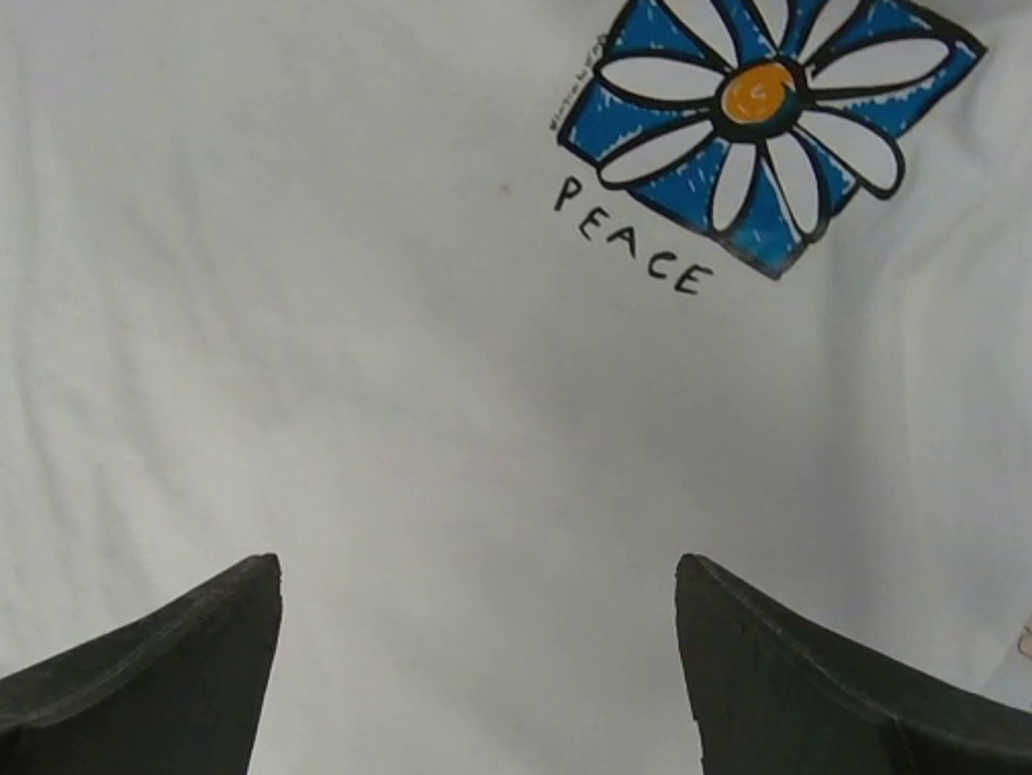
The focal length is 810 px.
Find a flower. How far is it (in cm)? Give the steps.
Location: (761, 90)
Endpoints: (619, 18), (903, 171)
Size in pixels = sqrt((903 - 619)^2 + (171 - 18)^2) = 323 px
True size: about 9.0 cm
Distance = focal length * true size / size in pixels = 810 * 9.0 / 323 = 22.6 cm
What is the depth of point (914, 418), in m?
0.204
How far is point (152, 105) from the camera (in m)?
0.294
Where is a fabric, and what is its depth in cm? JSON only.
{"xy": [485, 299], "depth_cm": 25.1}
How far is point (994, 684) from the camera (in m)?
0.209
